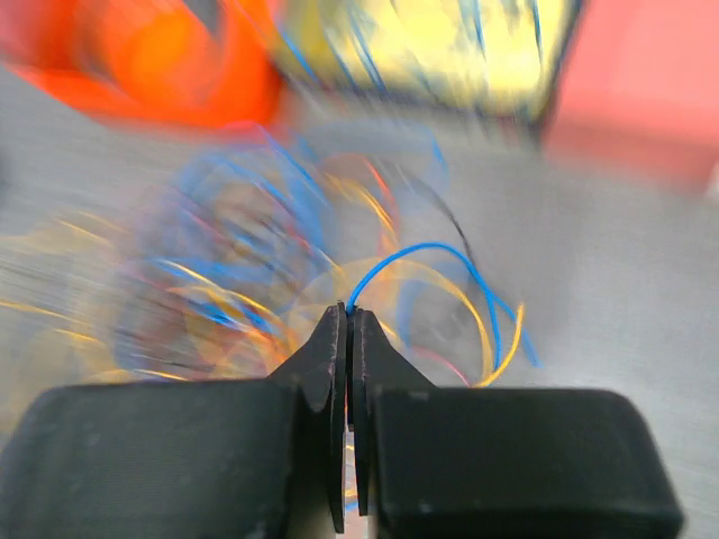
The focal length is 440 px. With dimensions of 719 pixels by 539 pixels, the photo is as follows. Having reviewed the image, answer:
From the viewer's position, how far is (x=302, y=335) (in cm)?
28.3

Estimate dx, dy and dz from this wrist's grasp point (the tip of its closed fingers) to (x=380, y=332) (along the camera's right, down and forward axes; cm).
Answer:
(0.8, -0.1, -3.2)

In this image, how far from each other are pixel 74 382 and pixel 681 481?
0.39m

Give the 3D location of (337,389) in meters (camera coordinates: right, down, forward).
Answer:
(-0.004, 0.022, 0.081)

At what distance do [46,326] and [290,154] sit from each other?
0.23 meters

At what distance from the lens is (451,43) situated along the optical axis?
0.28 m

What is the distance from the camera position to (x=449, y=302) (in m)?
0.27

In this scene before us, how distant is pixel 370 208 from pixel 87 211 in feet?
0.73

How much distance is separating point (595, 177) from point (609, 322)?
0.277 feet

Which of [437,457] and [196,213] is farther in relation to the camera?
[196,213]

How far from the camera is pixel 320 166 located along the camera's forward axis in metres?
0.30

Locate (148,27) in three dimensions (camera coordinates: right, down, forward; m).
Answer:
(-0.166, -0.189, 0.341)

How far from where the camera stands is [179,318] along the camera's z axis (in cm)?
30.5

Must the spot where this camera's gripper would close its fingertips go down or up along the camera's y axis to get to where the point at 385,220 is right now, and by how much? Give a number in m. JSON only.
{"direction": "up", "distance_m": 0.049}

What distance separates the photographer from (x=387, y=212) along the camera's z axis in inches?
11.12

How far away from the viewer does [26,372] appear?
0.33 m

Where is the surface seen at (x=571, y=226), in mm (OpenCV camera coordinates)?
(123, -25, 256)

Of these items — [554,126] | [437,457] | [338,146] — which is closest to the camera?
[437,457]

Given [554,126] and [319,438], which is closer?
[319,438]

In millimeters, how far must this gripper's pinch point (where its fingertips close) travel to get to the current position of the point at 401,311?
127

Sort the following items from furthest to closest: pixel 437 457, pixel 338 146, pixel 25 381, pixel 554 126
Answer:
pixel 25 381, pixel 338 146, pixel 554 126, pixel 437 457

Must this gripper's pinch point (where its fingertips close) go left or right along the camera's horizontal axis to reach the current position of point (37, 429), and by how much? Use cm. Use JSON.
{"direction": "left", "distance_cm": 2.1}

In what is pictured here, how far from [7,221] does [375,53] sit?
1.056 ft

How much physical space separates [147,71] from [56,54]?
2.58 inches

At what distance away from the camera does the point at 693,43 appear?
0.25m

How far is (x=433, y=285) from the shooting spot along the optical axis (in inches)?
10.66
